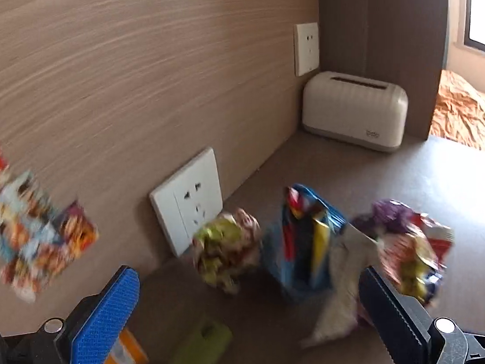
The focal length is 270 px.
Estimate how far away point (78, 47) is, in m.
0.128
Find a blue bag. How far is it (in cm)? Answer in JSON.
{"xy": [305, 241], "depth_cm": 18.4}
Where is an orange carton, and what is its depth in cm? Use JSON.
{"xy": [118, 360], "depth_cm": 15.8}
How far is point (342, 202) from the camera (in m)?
0.317
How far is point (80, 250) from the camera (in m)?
0.180
